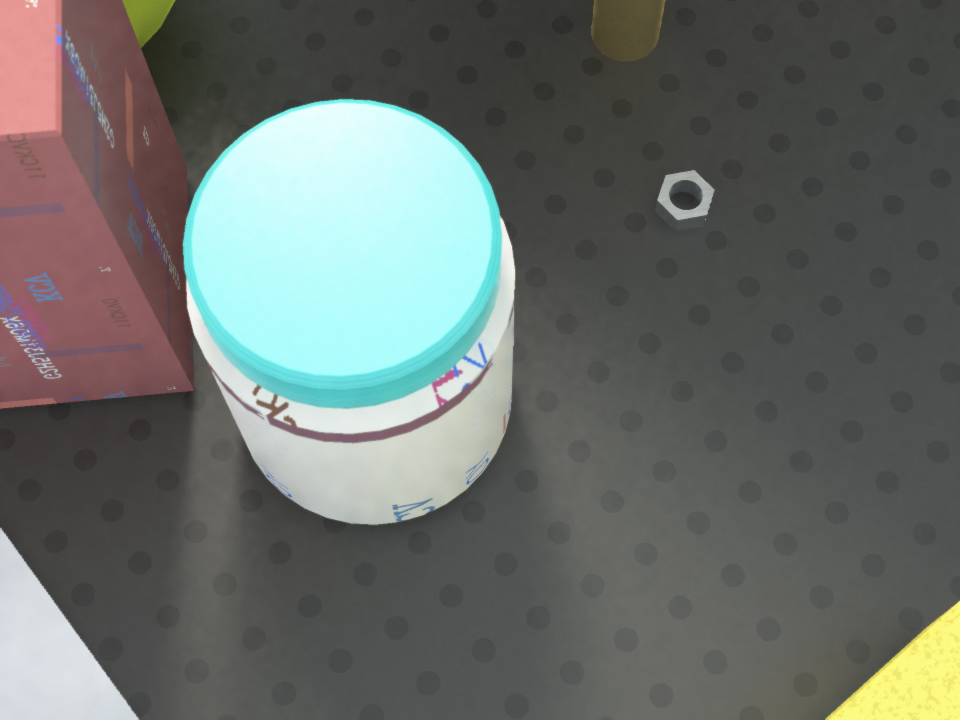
depth of pixel 355,436 ... 12 inches
depth of the jar at 355,307 ... 12 inches
depth of pixel 454,247 ... 12 inches
depth of the nut at 688,186 ... 16 inches
depth of pixel 449,360 ... 12 inches
depth of pixel 595,364 ... 16 inches
pixel 341,362 distance from lens ... 12 inches
sensor-to-pixel 42,14 distance ... 11 inches
